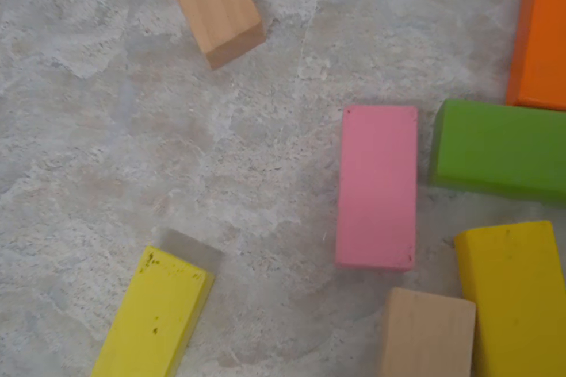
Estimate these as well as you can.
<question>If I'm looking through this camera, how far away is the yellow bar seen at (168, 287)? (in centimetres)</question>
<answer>15.8cm</answer>
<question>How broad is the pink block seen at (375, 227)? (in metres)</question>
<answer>0.030m</answer>
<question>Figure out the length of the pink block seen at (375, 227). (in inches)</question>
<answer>2.4in</answer>
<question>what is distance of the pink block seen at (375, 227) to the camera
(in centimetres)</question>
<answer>15.0cm</answer>
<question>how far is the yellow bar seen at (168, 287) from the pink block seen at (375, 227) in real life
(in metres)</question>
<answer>0.086m</answer>
